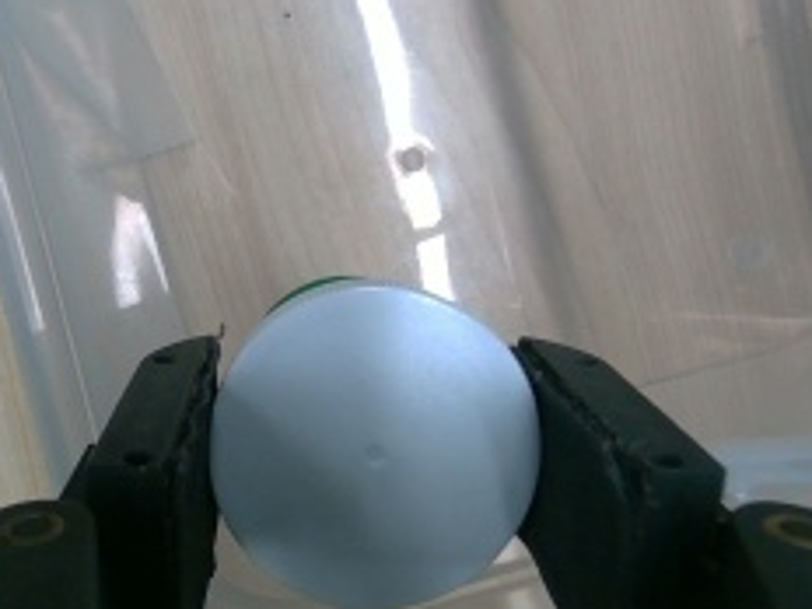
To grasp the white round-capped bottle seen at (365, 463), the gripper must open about 3.9 centimetres.
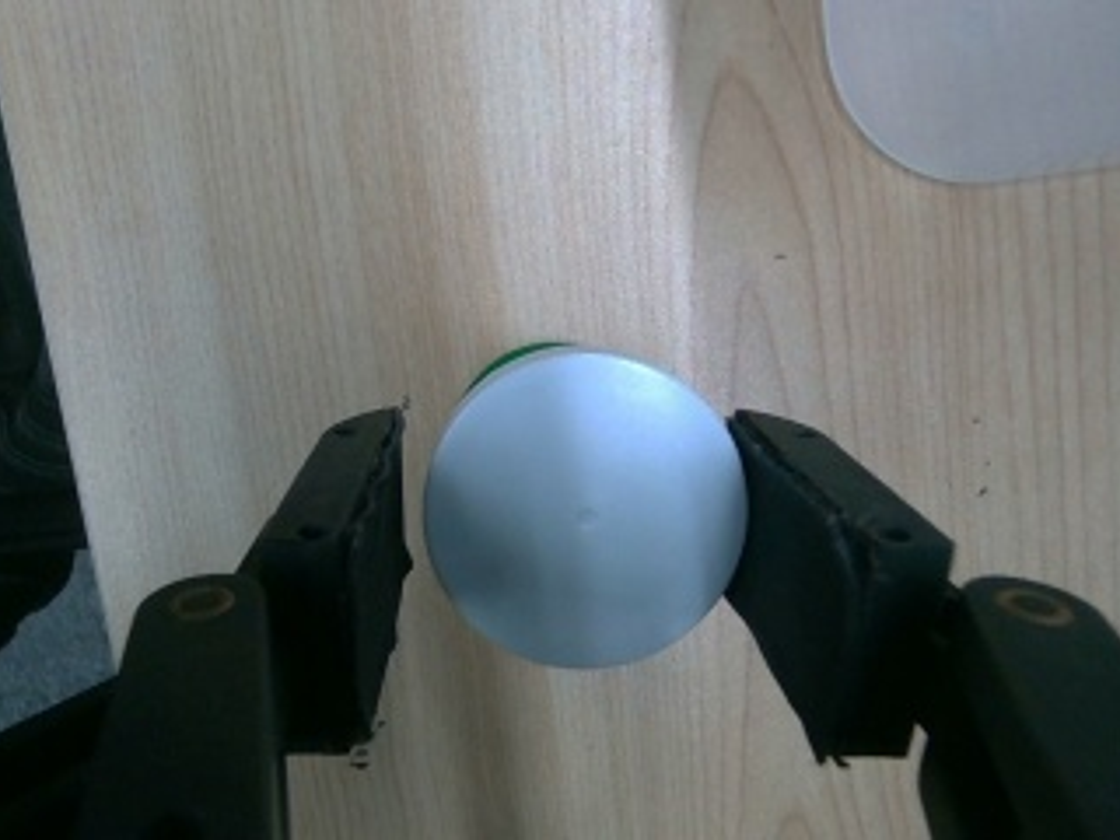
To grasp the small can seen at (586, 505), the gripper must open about 3.8 centimetres.
